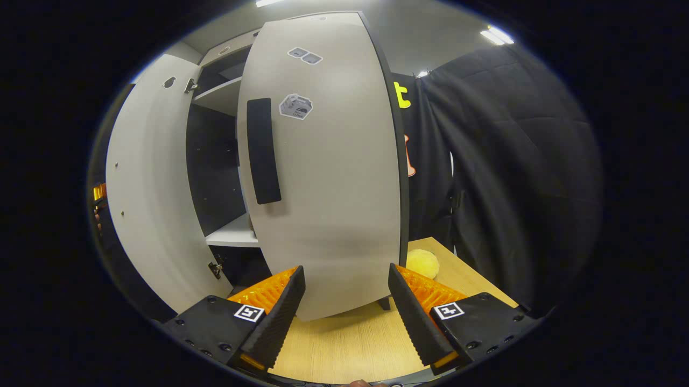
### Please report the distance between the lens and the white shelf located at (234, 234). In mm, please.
379 millimeters

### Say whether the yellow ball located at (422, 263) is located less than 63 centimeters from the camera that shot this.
Yes

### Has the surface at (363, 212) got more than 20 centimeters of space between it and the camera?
Yes

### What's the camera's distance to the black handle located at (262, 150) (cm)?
18.6 centimeters

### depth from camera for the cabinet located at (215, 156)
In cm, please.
42.6 centimeters

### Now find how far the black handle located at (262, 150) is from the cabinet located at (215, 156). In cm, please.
41.2 centimeters

